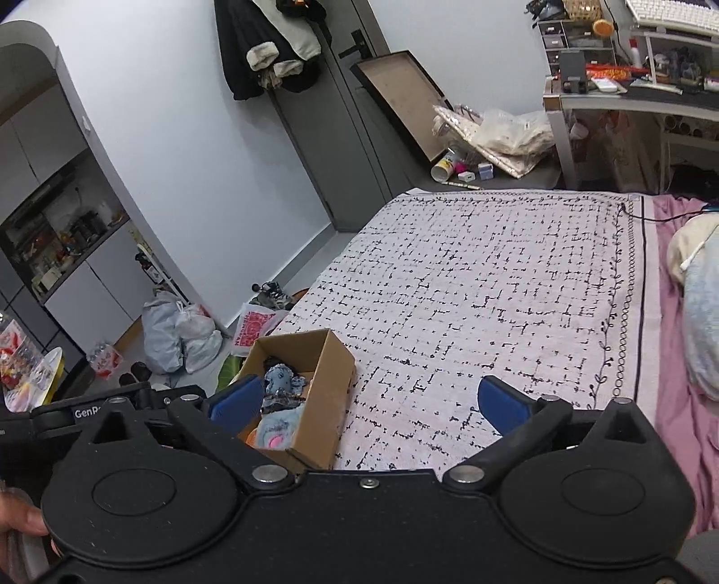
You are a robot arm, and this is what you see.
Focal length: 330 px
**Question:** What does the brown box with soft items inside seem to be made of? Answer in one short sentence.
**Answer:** It seems to be made of cardboard.

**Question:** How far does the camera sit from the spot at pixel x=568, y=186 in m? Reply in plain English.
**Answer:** The estimated depth of the spot at pixel x=568, y=186 from the camera is 0.825 m.

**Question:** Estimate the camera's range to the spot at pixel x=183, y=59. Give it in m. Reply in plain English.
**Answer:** The camera's distance to the spot at pixel x=183, y=59 comes out to 1.088 m.

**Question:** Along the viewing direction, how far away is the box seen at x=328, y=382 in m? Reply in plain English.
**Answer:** The camera is separated from the box seen at x=328, y=382 by 0.441 m.

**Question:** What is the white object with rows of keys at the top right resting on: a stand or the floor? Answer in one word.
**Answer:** Stand

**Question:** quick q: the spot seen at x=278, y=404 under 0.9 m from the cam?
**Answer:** yes

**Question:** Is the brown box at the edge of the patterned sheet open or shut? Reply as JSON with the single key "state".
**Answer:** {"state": "open"}

